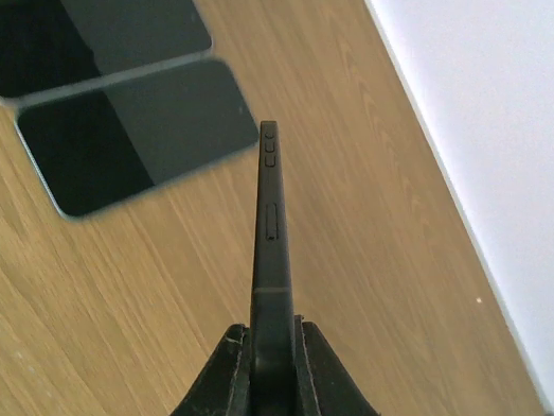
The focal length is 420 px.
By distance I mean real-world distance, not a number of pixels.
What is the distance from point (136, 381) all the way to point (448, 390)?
0.979 feet

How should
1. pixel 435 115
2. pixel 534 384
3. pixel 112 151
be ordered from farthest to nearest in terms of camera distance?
pixel 534 384 > pixel 435 115 > pixel 112 151

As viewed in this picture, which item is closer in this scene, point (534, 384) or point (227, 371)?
point (227, 371)

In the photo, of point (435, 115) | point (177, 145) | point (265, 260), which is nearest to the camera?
point (265, 260)

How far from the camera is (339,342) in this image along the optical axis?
32.8cm

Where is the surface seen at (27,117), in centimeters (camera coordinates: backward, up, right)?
(-22.0, 4.9, -13.6)

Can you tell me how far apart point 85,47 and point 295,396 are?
24.1 centimetres

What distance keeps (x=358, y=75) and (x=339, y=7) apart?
6.8 cm

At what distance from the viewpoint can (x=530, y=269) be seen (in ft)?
1.499

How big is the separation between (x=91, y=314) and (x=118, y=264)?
1.22 inches

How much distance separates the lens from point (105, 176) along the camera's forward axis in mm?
238

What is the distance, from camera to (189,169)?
268mm

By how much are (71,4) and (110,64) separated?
4.0 cm

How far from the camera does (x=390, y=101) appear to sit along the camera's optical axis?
41.3 centimetres

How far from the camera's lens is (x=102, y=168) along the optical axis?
23.8 cm

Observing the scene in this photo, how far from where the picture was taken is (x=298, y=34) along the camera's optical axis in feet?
1.167

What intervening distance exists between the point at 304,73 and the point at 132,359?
255mm

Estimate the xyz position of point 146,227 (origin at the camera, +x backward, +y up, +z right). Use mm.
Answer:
(-256, -12, -81)

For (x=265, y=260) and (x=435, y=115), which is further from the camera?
(x=435, y=115)

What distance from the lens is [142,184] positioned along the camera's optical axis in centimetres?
25.0

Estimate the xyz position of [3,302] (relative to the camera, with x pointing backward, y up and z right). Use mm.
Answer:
(-208, -49, -140)

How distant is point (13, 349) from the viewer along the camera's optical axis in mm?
207
